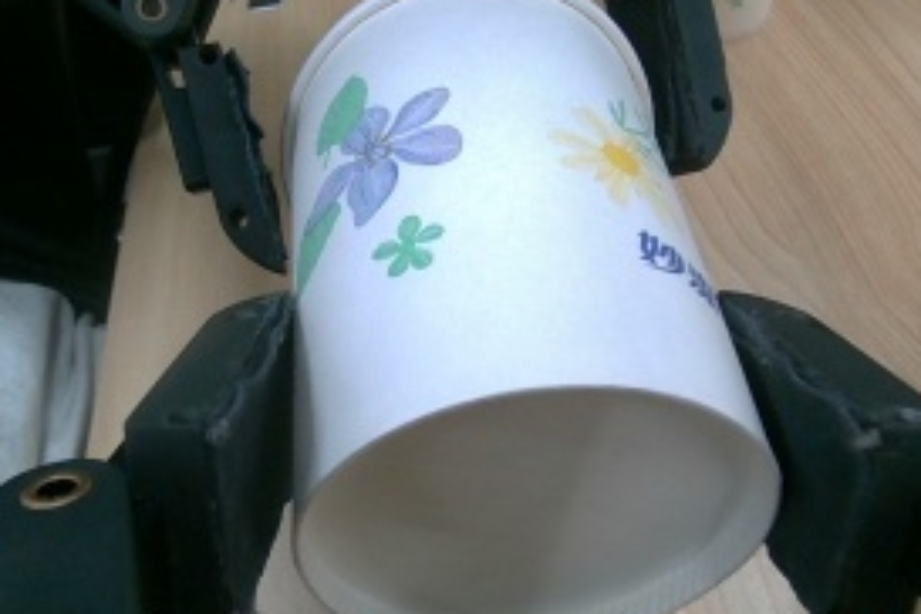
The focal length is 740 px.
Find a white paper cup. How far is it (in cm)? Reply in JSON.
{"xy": [538, 473], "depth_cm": 7.2}
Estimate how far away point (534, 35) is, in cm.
9.7
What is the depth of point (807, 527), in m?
0.07
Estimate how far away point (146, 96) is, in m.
0.39
